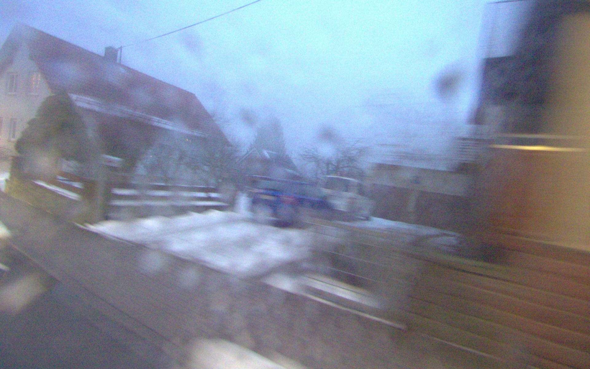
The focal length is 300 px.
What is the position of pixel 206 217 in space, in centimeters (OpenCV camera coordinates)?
(-269, 70, 903)

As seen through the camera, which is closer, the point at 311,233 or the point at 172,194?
the point at 311,233

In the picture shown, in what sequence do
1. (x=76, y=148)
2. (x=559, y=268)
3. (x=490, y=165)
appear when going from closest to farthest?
(x=559, y=268), (x=490, y=165), (x=76, y=148)

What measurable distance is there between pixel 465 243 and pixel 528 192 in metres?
0.85

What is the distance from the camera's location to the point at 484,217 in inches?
147

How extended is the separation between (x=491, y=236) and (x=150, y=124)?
43.8 feet

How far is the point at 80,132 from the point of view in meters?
9.55

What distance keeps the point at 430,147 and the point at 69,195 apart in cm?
778

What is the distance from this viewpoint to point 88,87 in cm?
1870

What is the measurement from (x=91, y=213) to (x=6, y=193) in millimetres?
5521

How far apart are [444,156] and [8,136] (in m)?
26.3

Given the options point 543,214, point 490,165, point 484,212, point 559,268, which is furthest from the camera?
point 484,212

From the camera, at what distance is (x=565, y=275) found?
9.00ft

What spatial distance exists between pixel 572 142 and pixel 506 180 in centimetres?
60

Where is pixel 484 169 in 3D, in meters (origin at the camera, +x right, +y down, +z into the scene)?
(2.19, -0.26, 3.53)

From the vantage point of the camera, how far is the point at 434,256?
3.46 meters

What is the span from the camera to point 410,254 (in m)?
3.45

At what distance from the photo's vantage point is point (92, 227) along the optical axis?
637 centimetres

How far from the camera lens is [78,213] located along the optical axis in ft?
21.8

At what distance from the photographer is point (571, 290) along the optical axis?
2727 mm

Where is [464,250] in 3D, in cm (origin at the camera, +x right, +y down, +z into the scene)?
(195, 64, 352)

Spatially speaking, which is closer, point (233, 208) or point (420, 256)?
point (420, 256)

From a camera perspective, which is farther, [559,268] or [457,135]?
[457,135]
